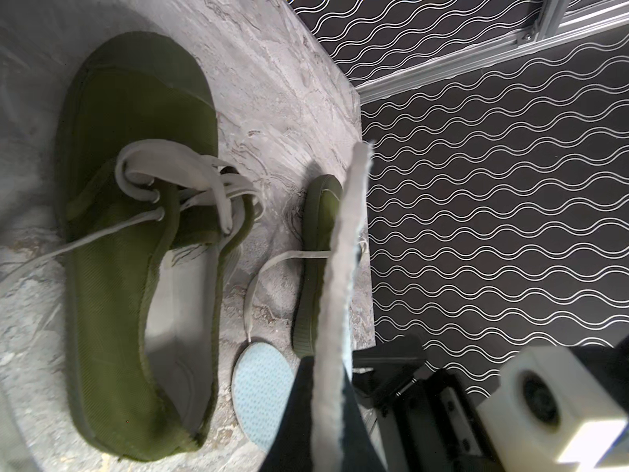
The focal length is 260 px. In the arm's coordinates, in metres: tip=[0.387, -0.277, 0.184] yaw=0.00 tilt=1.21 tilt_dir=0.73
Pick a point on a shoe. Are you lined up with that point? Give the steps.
Shoe: pixel (158, 215)
Going straight down, the gripper lands at: (123, 340)
Offset right in the picture ~ -0.003 m
Offset up in the picture ~ 0.066 m
Picture right, in the arm's axes = (cos(yaw), sin(yaw)) = (cos(0.00), sin(0.00)) = (1.000, 0.000)
Picture up, in the arm's axes = (-sin(yaw), cos(yaw)) = (0.000, 1.000)
Move = offset right * picture right + offset up * picture up = -0.003 * (1.000, 0.000) + 0.066 * (0.000, 1.000) = (-0.003, 0.066) m
Target = tip + move = (0.387, -0.277) + (-0.003, 0.066) = (0.384, -0.211) m
Length of the move = sqrt((-0.003)**2 + 0.066**2) = 0.066 m
Lined up (within 0.02 m)? 0.066 >= 0.02, so no
